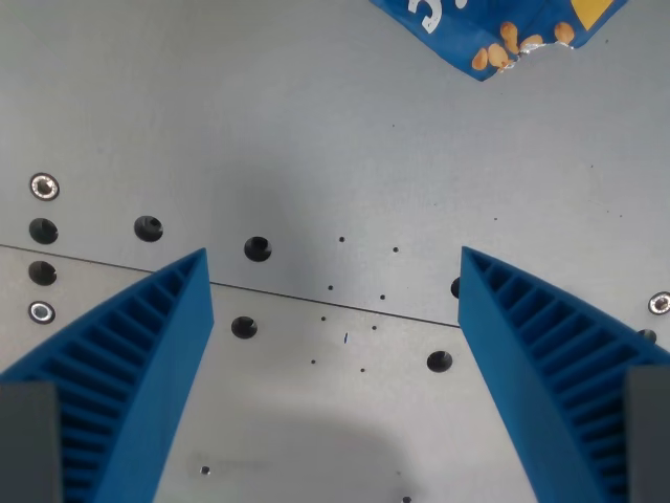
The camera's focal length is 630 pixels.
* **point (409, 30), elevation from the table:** 18 millimetres
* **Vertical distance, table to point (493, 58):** 28 millimetres
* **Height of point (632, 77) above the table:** 0 millimetres
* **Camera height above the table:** 374 millimetres
